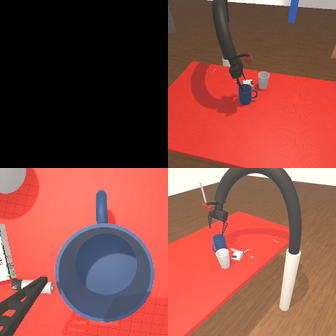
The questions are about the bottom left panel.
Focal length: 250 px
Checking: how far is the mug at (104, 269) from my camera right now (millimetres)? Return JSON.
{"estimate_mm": 295}
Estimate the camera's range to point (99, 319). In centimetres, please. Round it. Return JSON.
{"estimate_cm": 20}
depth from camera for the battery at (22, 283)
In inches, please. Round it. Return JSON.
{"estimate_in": 12}
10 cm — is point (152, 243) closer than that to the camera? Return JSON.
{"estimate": false}
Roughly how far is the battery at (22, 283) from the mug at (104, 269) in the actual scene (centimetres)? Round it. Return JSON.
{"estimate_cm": 10}
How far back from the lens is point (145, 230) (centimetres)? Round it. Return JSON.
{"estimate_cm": 29}
